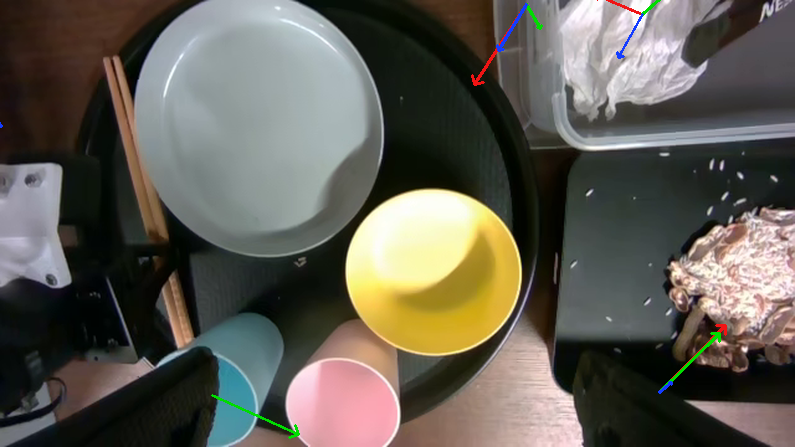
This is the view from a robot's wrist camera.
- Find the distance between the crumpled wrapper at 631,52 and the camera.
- 25.3 cm
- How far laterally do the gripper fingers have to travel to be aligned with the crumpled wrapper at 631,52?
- 14.9 cm right
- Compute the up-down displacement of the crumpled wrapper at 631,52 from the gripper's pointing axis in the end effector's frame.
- 6.4 cm up
